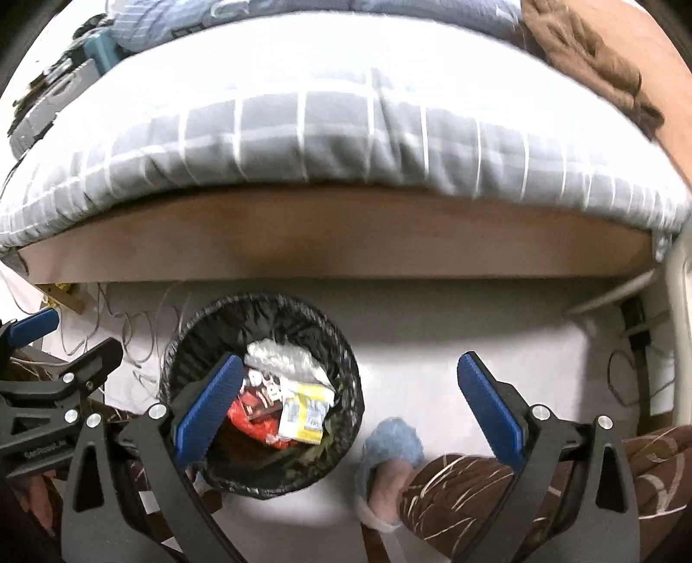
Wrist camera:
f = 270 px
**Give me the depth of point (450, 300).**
63.3 cm

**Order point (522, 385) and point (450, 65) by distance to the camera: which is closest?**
Point (450, 65)

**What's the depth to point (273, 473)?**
28.2 cm

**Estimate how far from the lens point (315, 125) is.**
16.0 cm

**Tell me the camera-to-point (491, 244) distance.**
31.0 cm

